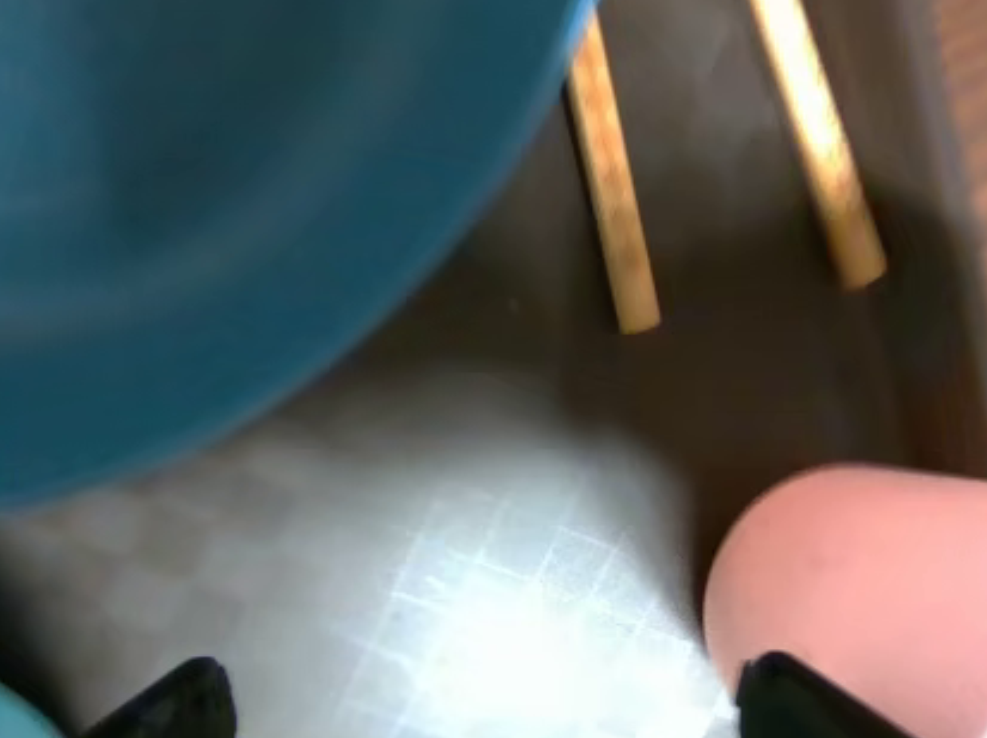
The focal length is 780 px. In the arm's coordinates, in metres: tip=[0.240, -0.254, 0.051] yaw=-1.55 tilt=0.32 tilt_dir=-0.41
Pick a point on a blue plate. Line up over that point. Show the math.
Blue plate: pixel (92, 197)
Where the gripper would land: (443, 544)
Offset right in the picture ≈ -0.060 m
Offset up in the picture ≈ 0.064 m
Picture right, in the arm's axes = (cos(yaw), sin(yaw)) = (cos(-1.55), sin(-1.55)) = (0.021, -1.000)
Picture up, in the arm's axes = (-sin(yaw), cos(yaw)) = (1.000, 0.021)
Move = offset right × picture right + offset up × picture up = -0.060 × (0.021, -1.000) + 0.064 × (1.000, 0.021) = (0.063, 0.061) m
New position = tip + move = (0.240, -0.254) + (0.063, 0.061) = (0.303, -0.193) m
Distance to move = √(0.063² + 0.061²) = 0.088 m
Already lined up (within 0.02 m)? 0.088 ≥ 0.02, so no
